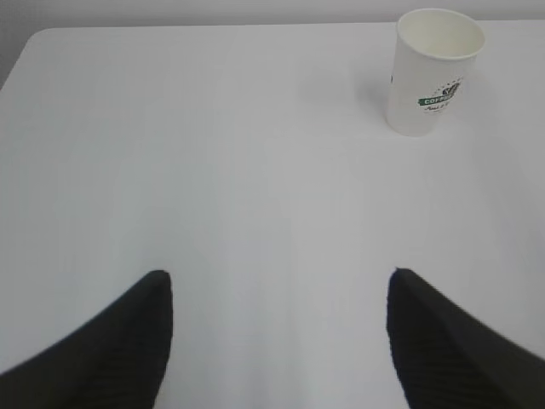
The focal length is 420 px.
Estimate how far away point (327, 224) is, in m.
0.412
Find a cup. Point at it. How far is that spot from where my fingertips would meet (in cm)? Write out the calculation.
Where the fingertips would meet: pixel (280, 301), depth ≈ 12.0 cm
Cup: pixel (432, 72), depth ≈ 40.8 cm
Forward = object depth − fingertip depth = 40.8 − 12.0 = 28.8 cm
Right of the fingertips ≈ 15.2 cm
Down from the fingertips ≈ -14.7 cm
Total distance = √(forward² + right² + down²) = √(28.8² + 15.2² + (-14.7)²) = 35.7 cm
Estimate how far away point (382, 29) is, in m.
0.625
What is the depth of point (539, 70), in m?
0.563
